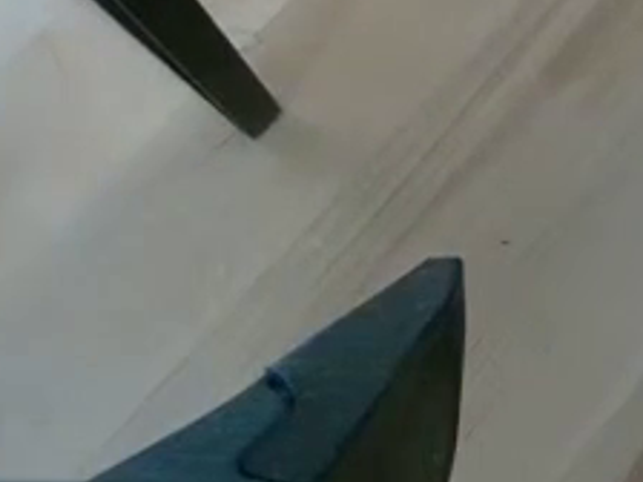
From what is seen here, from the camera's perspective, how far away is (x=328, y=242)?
9.72 inches

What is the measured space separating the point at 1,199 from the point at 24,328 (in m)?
0.03

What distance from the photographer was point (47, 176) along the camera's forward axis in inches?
10.43

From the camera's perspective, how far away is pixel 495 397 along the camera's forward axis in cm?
23.2

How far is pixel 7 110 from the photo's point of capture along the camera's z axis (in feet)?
0.89

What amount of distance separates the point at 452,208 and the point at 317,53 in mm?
56

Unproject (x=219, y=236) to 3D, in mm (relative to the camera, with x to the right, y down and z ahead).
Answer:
(-24, -2, 253)

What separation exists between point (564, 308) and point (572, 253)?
0.046 feet

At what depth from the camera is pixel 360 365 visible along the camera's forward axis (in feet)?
0.26

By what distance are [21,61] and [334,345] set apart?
0.21 metres

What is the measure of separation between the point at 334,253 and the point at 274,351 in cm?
2.8

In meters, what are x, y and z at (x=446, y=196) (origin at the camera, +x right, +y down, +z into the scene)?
(0.032, -0.011, 0.242)

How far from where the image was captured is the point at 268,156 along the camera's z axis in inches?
9.99

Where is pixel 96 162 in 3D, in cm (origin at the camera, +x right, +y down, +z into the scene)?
(-5.6, -2.1, 26.3)

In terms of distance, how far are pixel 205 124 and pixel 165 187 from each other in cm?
1.9

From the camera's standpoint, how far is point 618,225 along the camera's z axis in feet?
0.76

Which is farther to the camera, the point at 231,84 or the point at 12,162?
the point at 12,162

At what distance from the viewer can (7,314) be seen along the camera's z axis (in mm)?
261

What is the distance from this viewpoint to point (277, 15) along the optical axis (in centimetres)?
26.0

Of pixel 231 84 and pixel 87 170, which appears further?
pixel 87 170

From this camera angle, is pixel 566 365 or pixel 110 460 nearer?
pixel 566 365
